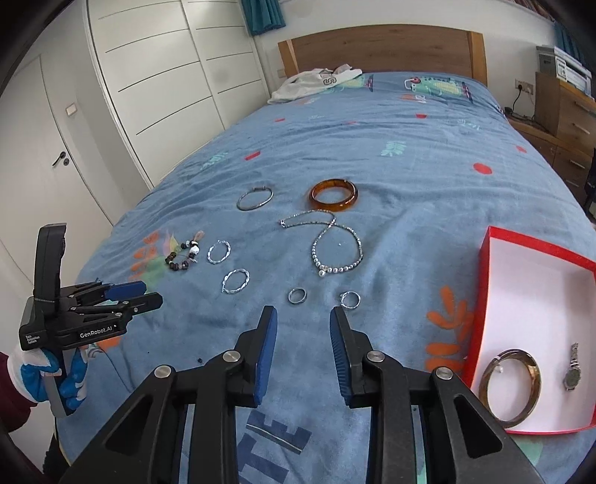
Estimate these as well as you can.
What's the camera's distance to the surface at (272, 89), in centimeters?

172.2 centimeters.

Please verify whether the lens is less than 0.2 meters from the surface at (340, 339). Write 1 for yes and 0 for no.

1

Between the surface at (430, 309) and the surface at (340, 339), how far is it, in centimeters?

15.2 centimeters.

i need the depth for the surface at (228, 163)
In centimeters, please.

57.2 centimeters.

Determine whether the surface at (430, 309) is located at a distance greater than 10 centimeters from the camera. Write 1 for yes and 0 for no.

1

